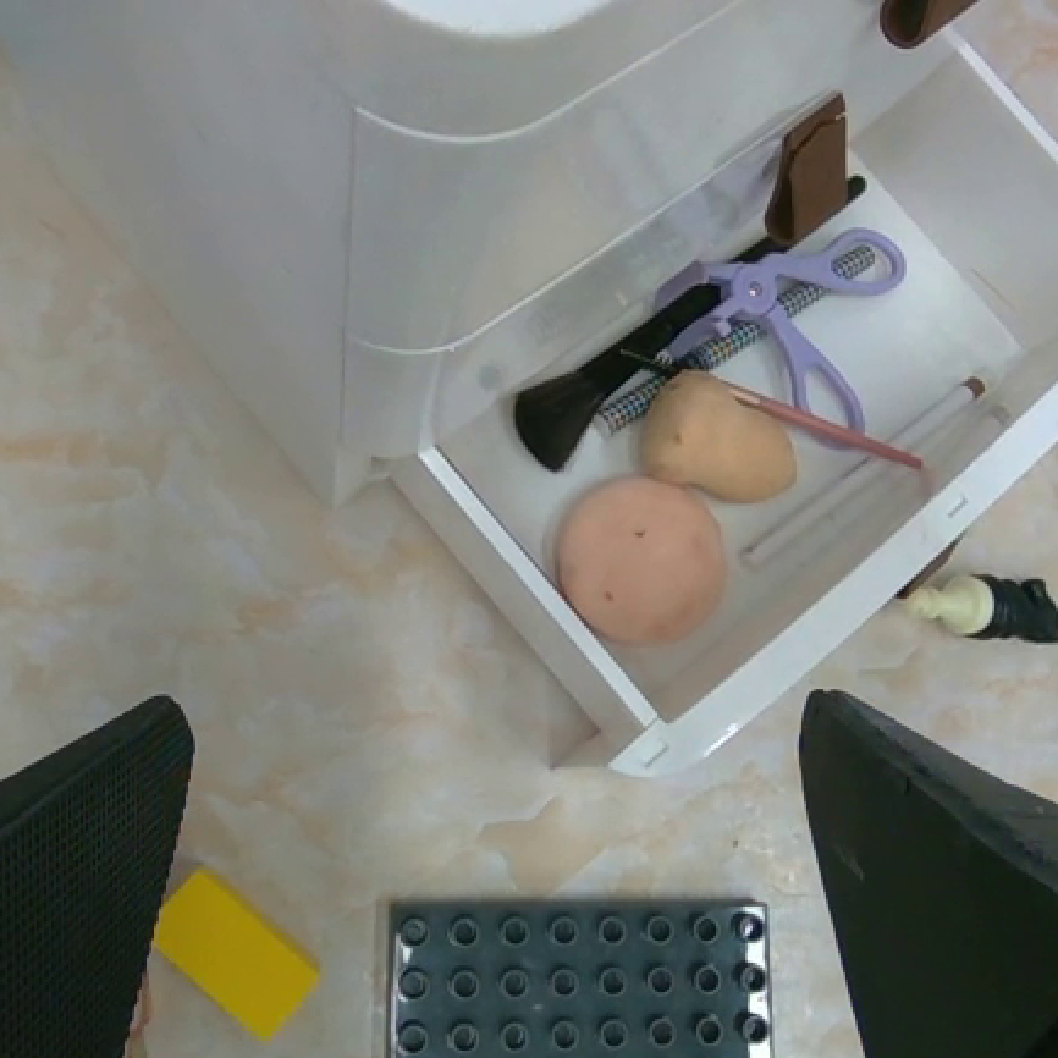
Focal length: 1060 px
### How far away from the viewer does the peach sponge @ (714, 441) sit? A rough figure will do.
35 cm

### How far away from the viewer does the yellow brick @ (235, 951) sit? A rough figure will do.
31 cm

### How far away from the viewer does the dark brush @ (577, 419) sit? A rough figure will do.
36 cm

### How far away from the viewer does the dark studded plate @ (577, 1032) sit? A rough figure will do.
34 cm

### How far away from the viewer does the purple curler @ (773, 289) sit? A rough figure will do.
38 cm

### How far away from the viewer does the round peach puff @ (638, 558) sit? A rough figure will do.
36 cm

